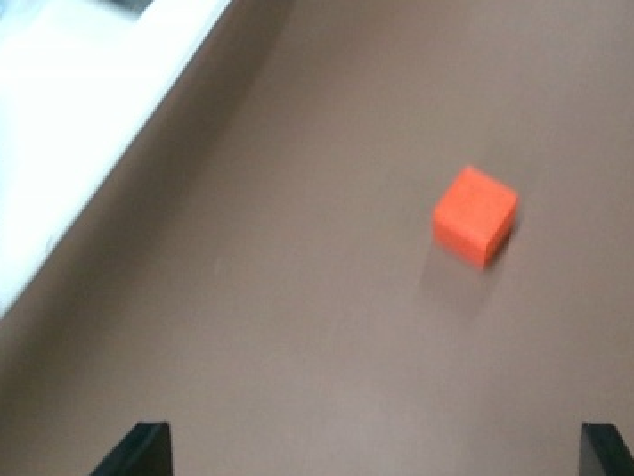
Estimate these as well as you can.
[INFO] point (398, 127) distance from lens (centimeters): 60.9
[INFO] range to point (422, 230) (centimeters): 56.8
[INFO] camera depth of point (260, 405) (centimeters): 53.5
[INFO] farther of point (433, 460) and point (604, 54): point (604, 54)
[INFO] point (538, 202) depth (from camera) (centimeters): 56.0
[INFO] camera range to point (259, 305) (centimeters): 56.5
